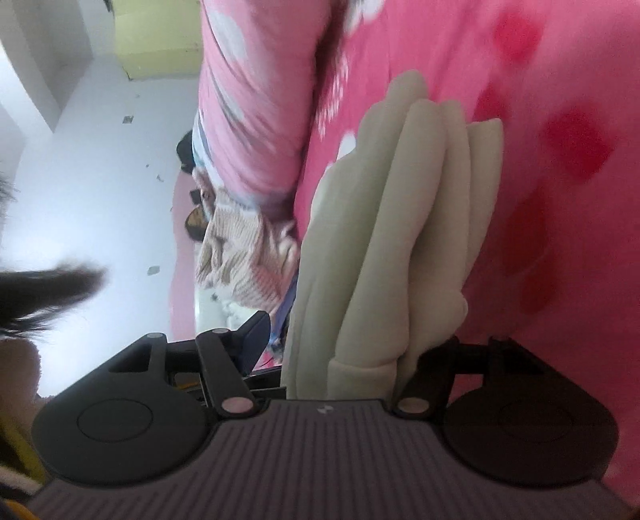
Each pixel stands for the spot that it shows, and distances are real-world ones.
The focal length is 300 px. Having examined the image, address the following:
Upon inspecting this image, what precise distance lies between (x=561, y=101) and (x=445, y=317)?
122 mm

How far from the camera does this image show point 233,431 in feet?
0.159

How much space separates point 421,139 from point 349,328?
5.5 centimetres

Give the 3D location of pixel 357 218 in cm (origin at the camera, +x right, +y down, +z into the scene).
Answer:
(0.9, -1.2, 8.6)

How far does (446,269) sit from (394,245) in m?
0.018

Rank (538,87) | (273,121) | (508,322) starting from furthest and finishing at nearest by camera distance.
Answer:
(273,121) → (508,322) → (538,87)

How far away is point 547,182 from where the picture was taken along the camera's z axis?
11.5 cm

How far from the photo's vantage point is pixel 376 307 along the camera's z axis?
76 millimetres

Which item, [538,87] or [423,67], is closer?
[538,87]

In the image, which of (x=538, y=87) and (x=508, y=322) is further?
(x=508, y=322)

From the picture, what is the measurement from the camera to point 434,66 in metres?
0.180

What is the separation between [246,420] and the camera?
0.052 meters

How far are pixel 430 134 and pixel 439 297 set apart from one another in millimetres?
45

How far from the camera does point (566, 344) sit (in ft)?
0.351

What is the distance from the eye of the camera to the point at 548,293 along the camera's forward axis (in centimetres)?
11.9

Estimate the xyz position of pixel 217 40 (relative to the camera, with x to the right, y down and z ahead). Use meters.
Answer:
(-0.157, -0.317, 0.330)

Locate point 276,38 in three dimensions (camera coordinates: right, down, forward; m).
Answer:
(-0.071, -0.318, 0.343)

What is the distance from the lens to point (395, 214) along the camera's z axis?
0.248ft

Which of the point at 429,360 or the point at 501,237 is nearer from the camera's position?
the point at 429,360

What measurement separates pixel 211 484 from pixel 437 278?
73 mm

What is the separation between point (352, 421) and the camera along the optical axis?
53mm

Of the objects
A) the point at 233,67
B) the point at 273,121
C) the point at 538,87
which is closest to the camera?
the point at 538,87

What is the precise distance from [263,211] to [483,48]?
0.664 meters
